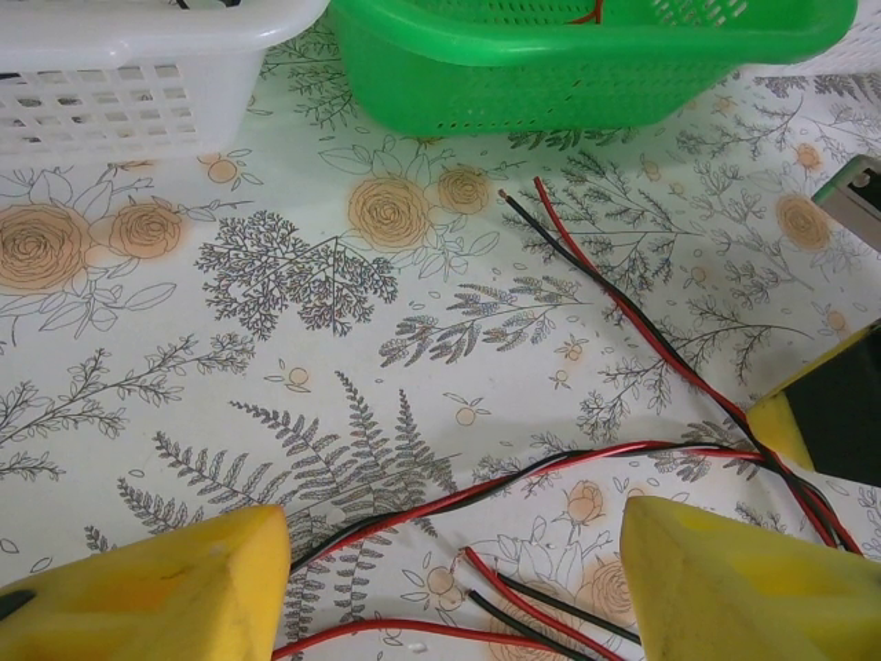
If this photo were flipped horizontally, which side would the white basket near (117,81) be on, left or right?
right
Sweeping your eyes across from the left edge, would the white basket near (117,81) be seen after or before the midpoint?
before
